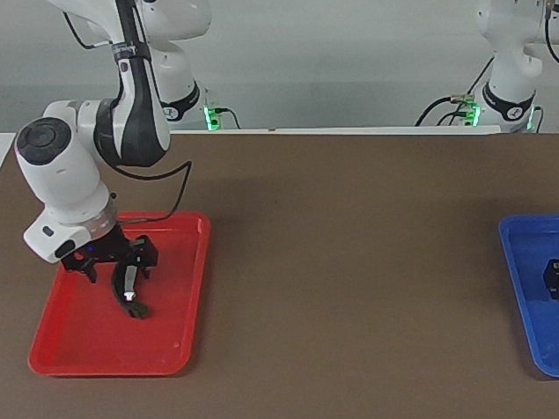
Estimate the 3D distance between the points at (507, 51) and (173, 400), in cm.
98.2
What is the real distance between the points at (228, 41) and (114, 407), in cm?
127.1
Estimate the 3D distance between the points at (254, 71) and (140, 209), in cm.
93.2
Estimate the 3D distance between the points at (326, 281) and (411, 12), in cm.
107.1
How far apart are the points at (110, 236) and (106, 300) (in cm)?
19.6
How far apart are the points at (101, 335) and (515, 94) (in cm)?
102.7
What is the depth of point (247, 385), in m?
0.898
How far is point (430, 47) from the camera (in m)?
1.806
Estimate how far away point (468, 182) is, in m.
1.166
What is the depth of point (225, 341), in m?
0.943
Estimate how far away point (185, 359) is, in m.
0.910
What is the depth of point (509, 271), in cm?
102.2
